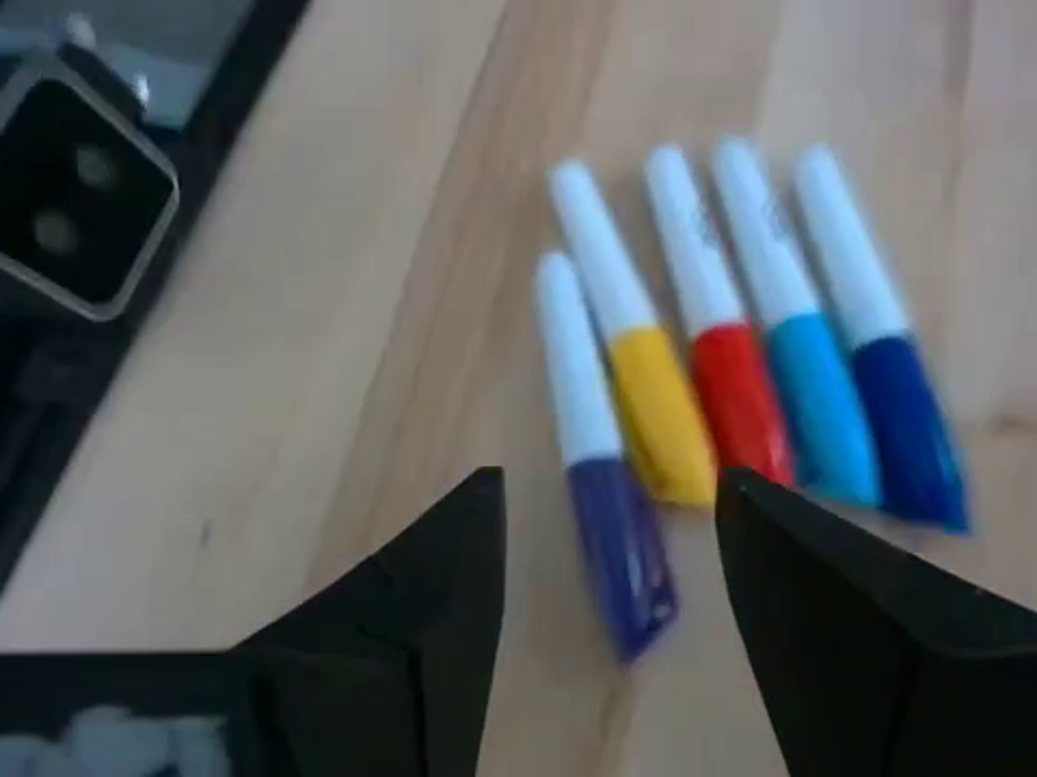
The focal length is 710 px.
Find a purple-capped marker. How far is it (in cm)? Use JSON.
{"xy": [621, 540], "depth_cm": 12.9}
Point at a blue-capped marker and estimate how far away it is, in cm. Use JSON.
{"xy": [919, 471], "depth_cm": 12.7}
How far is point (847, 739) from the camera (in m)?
0.071
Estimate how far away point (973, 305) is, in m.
0.146
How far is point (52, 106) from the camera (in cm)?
14.7
